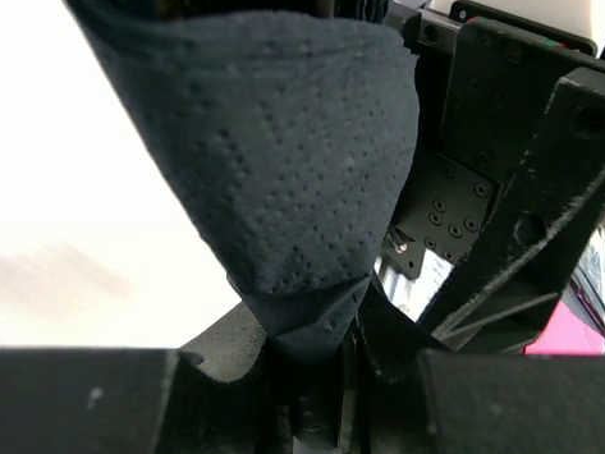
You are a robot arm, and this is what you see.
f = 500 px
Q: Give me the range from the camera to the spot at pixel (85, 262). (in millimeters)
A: ~262 millimeters
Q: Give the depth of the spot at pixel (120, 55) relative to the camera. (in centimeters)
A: ~5 centimeters
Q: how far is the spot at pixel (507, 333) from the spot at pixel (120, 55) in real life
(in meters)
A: ~0.16 meters
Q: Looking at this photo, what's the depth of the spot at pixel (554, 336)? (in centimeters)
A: ~60 centimeters
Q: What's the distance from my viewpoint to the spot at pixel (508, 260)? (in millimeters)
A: ~141 millimeters
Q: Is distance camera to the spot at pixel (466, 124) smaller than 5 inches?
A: no
